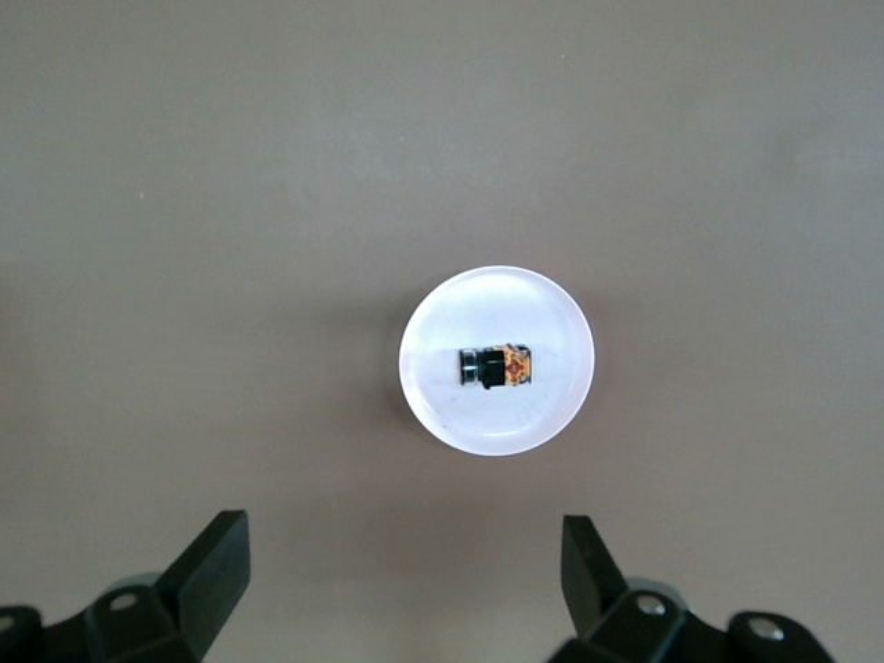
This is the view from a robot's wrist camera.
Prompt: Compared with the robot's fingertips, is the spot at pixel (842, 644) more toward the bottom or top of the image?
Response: Bottom

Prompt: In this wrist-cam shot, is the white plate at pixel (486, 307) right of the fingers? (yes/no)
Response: Yes

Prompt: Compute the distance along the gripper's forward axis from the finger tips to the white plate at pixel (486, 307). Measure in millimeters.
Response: 353

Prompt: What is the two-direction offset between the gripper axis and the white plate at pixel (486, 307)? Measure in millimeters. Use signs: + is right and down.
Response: (54, -44)

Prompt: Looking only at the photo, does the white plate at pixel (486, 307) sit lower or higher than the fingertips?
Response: Higher

